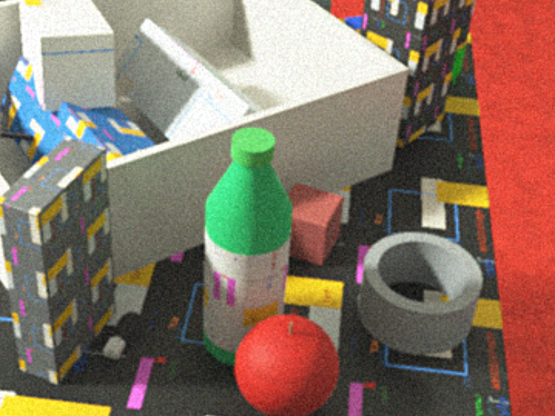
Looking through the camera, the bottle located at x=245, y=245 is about 0.691 m away.
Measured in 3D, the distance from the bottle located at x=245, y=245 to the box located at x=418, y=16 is 0.358 m.
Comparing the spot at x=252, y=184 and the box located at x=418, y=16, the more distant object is the box located at x=418, y=16.
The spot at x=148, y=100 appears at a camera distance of 0.954 m.
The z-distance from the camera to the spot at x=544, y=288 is 2.155 m.
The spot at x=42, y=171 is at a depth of 0.675 m.
